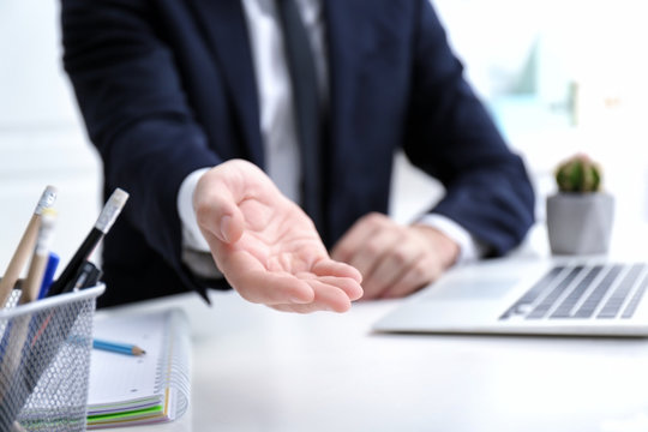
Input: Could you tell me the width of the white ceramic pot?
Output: 87 mm.
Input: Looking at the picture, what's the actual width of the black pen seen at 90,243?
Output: 9 mm.
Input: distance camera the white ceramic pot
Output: 1664 mm.
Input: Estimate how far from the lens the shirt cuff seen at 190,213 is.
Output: 1255 mm.
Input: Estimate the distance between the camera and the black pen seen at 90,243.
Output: 898 mm.
